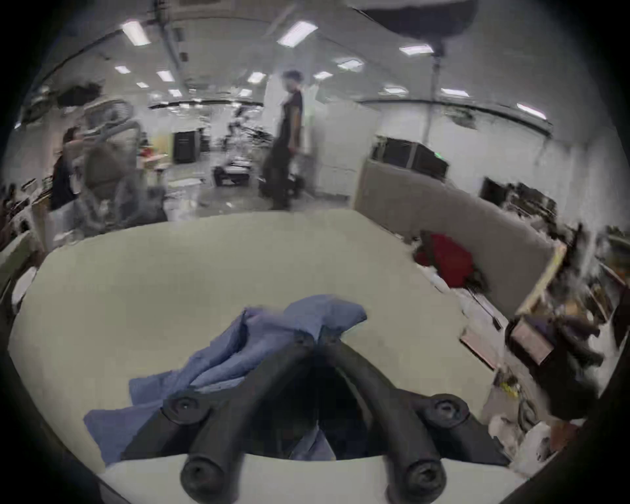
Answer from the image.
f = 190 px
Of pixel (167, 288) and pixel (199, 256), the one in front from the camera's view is pixel (167, 288).
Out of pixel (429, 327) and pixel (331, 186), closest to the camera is pixel (429, 327).
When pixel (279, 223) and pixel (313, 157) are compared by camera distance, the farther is pixel (313, 157).
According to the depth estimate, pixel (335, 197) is 128.4 inches from the camera.
